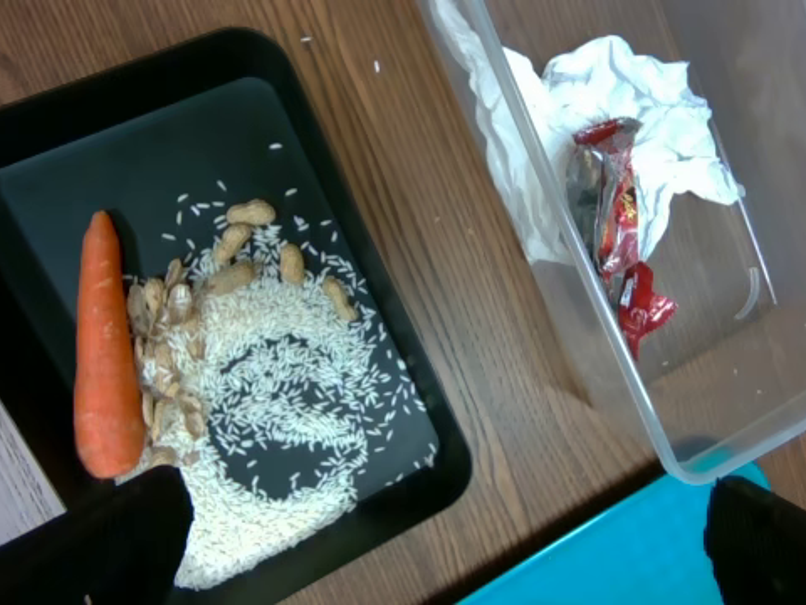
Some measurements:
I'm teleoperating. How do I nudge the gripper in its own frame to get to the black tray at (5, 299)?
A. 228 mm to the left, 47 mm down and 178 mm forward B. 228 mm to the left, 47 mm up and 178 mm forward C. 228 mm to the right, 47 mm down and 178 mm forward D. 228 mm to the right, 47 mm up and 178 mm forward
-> A
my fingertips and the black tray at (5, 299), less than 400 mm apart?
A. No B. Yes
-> B
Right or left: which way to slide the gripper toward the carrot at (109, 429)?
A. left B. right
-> A
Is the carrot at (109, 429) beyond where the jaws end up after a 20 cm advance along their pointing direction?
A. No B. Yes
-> A
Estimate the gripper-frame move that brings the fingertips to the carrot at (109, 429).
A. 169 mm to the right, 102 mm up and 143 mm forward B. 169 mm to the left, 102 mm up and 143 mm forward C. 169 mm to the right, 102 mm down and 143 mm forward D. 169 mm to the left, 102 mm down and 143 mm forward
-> D
